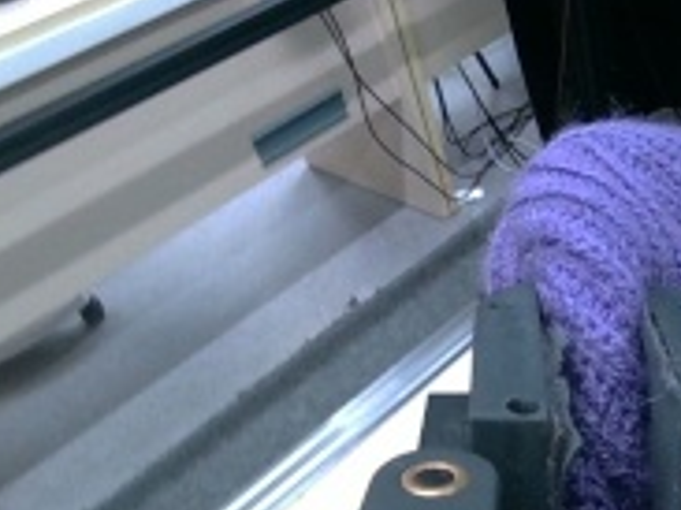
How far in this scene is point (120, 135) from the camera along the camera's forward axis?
1394 mm

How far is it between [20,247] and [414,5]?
0.845 metres

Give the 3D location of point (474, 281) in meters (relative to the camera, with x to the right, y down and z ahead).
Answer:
(0.272, 0.053, 1.623)

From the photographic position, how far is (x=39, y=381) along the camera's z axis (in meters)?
1.817

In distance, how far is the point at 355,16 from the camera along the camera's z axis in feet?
5.147

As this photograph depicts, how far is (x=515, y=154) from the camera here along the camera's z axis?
195.8 centimetres

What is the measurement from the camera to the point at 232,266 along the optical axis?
1.947 meters

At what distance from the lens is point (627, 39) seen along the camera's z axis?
5.401 feet

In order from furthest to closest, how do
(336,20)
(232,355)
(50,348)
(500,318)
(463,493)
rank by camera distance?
1. (50,348)
2. (232,355)
3. (336,20)
4. (500,318)
5. (463,493)

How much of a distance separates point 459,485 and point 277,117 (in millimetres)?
1502

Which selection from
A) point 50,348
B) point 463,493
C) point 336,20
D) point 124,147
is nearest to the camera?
point 463,493

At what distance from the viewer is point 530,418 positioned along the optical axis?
0.074 m

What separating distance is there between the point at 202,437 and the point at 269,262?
0.506 meters

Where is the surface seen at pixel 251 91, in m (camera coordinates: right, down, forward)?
(-0.147, -0.284, 1.494)

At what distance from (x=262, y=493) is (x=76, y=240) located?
507 mm

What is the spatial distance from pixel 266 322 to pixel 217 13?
629 millimetres

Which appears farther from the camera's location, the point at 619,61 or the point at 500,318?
the point at 619,61

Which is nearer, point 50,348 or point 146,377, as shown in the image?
point 146,377

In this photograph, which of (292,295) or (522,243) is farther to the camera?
(292,295)

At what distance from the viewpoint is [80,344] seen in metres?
1.877

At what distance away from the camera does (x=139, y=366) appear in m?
1.745

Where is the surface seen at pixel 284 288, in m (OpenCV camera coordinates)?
(-0.112, 0.075, 1.808)

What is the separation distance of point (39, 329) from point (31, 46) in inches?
30.35
